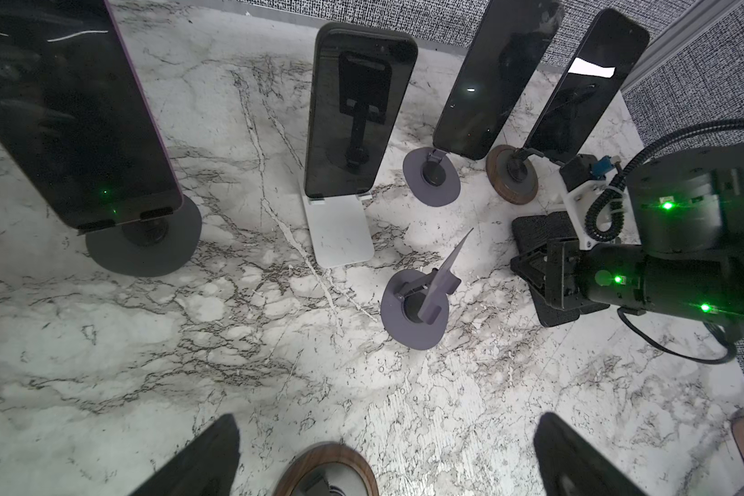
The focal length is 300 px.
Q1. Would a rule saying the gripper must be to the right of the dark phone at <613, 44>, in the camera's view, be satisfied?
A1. no

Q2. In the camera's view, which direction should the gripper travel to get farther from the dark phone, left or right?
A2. left

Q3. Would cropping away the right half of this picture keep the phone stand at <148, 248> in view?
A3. yes

